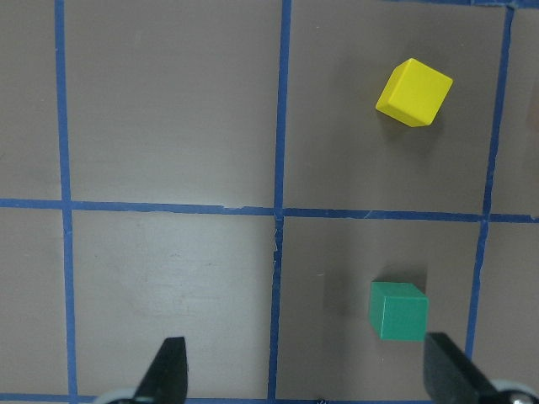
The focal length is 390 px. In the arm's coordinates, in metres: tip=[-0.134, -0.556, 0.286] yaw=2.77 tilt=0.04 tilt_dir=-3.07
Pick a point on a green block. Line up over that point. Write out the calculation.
Green block: pixel (399, 306)
Going straight down, the gripper lands at: (275, 229)
Gap right in the picture ≈ 0.130 m
Gap up in the picture ≈ -0.080 m
Picture right, in the arm's axes = (cos(yaw), sin(yaw)) = (cos(2.77), sin(2.77)) = (-0.932, 0.363)
Picture up, in the arm's axes = (-sin(yaw), cos(yaw)) = (-0.363, -0.932)
Move = gap right · picture right + gap up · picture up = 0.130 · (-0.932, 0.363) + (-0.080) · (-0.363, -0.932) = (-0.092, 0.122) m
Goal = tip + move = (-0.134, -0.556) + (-0.092, 0.122) = (-0.226, -0.434) m
Length of the move = √((-0.092)² + 0.122²) = 0.153 m
Lined up to begin with (within 0.02 m)? 0.153 ≥ 0.02, so no
